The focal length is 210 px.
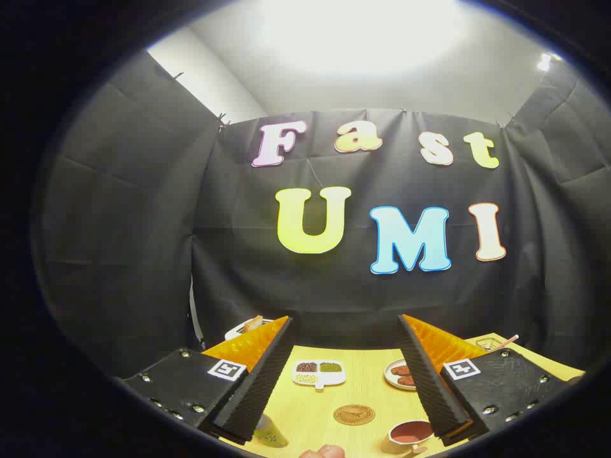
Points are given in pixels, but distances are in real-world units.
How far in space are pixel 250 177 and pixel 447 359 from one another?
3.329 ft

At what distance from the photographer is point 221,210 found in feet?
3.09

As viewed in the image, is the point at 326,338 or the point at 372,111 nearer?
the point at 326,338

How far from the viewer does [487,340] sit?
0.45 metres

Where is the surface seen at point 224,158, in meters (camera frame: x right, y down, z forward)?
(-0.456, -0.434, 1.027)

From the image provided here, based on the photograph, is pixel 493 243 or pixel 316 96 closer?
pixel 493 243

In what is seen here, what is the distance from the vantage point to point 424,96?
1400 millimetres

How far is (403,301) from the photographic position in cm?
68.5

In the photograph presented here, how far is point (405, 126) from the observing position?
865 millimetres

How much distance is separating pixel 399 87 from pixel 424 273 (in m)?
1.97

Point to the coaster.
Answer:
[354,415]

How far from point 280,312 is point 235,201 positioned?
23.19 inches

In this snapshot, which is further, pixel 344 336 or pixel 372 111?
pixel 372 111

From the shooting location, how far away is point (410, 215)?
2.489 ft

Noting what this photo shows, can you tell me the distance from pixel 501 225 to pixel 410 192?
493 mm

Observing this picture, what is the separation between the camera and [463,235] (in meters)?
0.68

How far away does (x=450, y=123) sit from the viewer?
0.81m

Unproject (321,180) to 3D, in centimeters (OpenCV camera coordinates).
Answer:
(6.2, -24.1, 87.8)
